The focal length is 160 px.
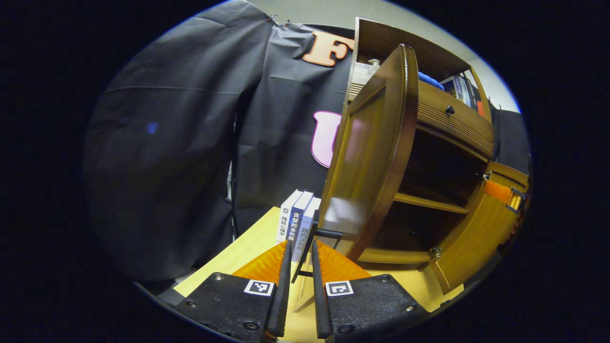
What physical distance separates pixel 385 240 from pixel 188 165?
0.825m

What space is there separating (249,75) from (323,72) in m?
0.356

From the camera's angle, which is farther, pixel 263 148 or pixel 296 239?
pixel 263 148

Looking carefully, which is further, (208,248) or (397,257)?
(208,248)

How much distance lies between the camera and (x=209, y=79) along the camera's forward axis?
1.037 feet

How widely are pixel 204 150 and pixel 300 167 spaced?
1.455 feet

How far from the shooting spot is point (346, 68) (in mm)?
577

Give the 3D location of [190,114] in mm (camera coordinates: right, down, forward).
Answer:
(-325, -193, 312)

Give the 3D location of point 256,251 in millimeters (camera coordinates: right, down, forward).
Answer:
(-178, 325, 476)

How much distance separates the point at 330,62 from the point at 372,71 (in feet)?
1.570

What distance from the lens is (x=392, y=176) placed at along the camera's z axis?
11.5 cm

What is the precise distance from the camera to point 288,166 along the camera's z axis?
732 millimetres

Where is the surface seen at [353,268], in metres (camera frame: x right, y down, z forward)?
(0.034, 0.074, 0.082)

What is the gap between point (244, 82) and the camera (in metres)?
0.443

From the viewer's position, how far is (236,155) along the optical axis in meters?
0.597

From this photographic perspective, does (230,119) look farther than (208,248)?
No

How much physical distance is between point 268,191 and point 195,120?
521 millimetres

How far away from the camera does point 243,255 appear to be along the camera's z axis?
438 mm

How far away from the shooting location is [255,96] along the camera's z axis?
53.9cm

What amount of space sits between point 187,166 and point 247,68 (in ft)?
1.544

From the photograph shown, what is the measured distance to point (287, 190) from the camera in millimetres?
771

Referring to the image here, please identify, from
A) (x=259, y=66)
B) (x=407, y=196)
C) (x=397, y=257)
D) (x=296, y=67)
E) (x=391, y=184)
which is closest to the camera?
(x=391, y=184)

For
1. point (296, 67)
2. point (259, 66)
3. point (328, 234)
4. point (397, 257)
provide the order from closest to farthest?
point (328, 234) < point (397, 257) < point (259, 66) < point (296, 67)
